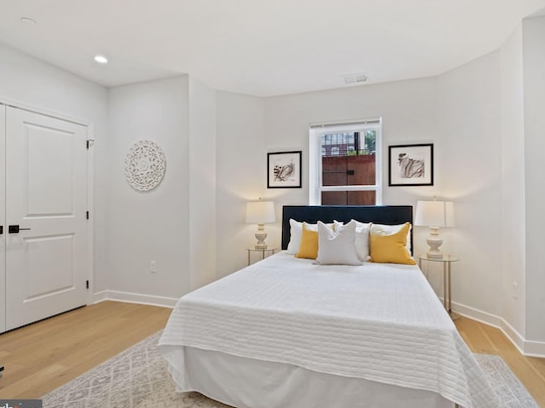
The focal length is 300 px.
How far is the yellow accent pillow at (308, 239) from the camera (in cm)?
313.7
